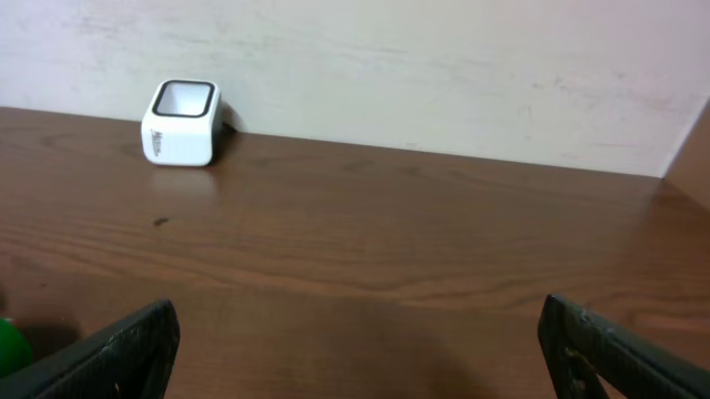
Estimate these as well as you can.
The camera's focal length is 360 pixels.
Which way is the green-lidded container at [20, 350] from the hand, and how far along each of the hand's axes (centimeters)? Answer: 19.7 cm to the left, 10.0 cm down, 8.2 cm forward.
